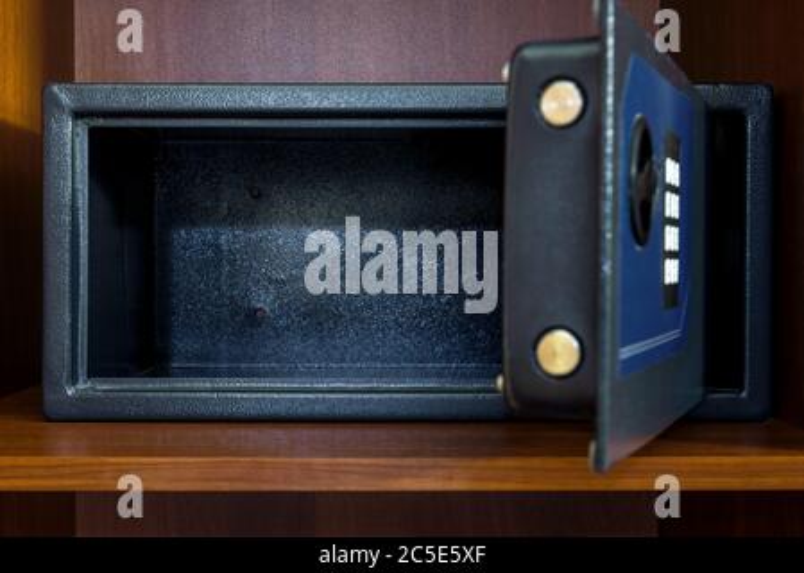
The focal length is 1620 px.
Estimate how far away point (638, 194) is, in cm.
69.6
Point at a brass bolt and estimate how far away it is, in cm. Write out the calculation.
Pixel: (561, 102)
Endpoints: (552, 126), (570, 81)
Size in the image = √((570 − 552)² + (126 − 81)²) = 48 px
Real size ≈ 2.1 cm
Distance = focal length × real size ÷ size in the image = 1620 × 2.1 ÷ 48 = 70.9 cm
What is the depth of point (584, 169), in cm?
70.1
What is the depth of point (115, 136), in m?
0.946
